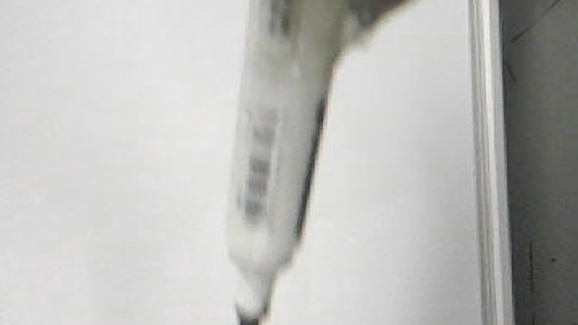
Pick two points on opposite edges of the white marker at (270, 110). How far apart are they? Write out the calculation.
Physical size ~ 1.4 cm
Endpoints: (240, 106), (322, 117)
Apparent size = sqrt((322 - 240)**2 + (117 - 106)**2) = 83 px
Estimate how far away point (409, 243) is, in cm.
35.3
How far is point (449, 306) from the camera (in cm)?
35.9
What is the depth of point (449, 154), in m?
0.37
